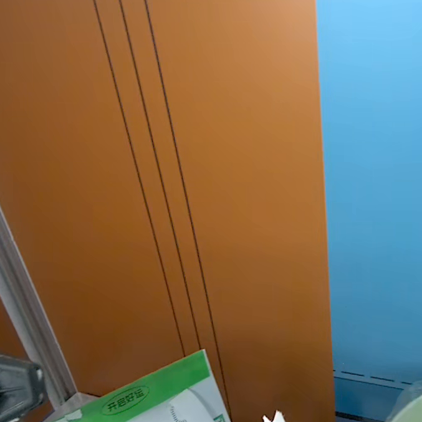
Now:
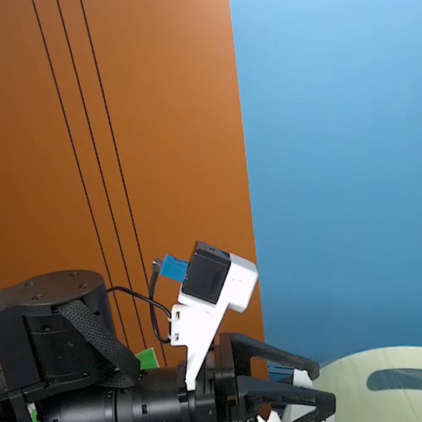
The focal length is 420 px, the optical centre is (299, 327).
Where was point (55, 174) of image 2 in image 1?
[105, 145]
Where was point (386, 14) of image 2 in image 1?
out of view
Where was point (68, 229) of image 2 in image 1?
[119, 207]
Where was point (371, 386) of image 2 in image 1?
out of view
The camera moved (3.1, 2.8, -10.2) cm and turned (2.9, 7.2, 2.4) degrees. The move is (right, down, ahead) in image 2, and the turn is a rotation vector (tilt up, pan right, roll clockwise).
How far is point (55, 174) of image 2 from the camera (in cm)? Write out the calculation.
Same point in image 1: (105, 145)
Lens distortion: small, but non-square pixels can throw off triangulation
Estimated depth ≈ 66.2 cm
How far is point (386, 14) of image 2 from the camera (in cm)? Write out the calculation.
Same point in image 1: out of view, so can't triangulate
Estimated depth ≈ 47.6 cm
